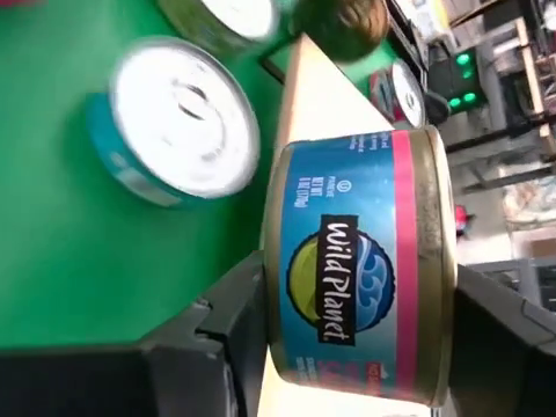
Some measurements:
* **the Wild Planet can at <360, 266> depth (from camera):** 8 cm.
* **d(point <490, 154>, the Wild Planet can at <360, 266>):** 337 cm.
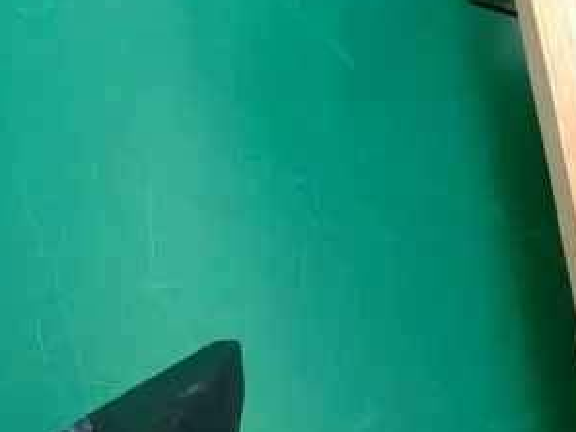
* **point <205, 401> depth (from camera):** 9 cm.
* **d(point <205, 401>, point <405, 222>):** 22 cm.
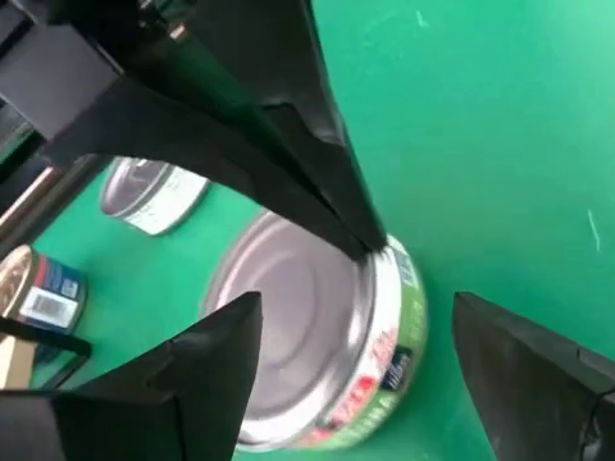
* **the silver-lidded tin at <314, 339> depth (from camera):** 12 cm.
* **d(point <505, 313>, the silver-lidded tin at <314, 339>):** 6 cm.
